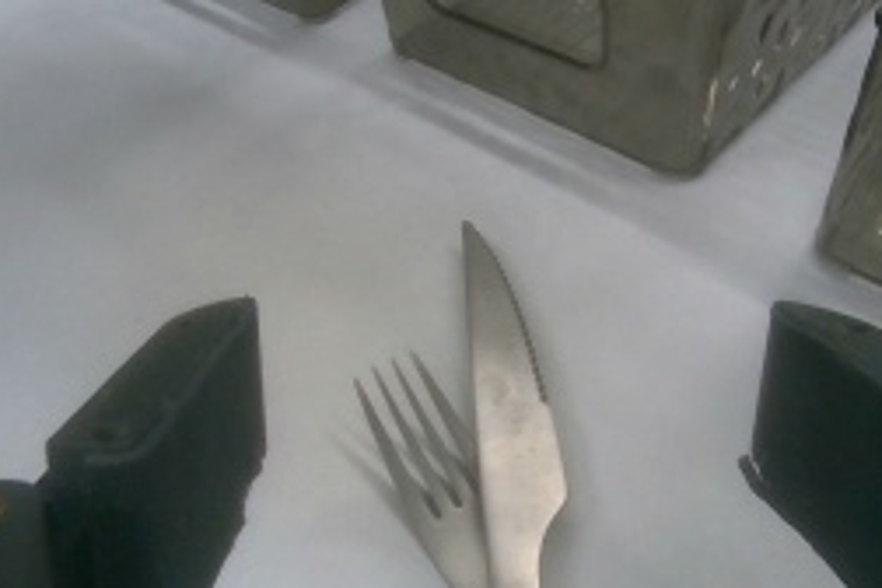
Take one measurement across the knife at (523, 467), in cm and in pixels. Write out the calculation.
Physical size ≈ 1.9 cm
Edge pixels: (479, 471), (560, 464)
Apparent size = √((560 - 479)² + (471 - 464)²) = 81 px
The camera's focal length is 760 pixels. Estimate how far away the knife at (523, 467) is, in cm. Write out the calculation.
Depth = focal length · physical size / apparent size = 760 · 1.9 / 81 = 17.8 cm
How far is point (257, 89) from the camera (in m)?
0.327
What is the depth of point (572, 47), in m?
0.260
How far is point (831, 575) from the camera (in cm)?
16.9
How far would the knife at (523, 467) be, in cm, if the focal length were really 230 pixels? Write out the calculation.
Depth = focal length · physical size / apparent size = 230 · 1.9 / 81 = 5.4 cm
